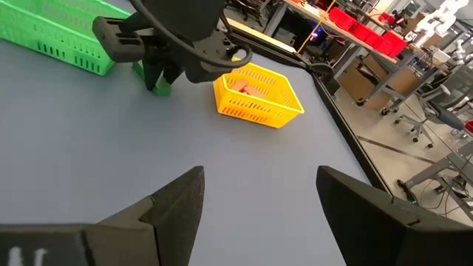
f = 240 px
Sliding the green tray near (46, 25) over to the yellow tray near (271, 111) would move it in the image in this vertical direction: down.
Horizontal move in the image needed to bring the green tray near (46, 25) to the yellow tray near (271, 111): right.
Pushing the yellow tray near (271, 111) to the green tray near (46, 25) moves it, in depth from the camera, closer
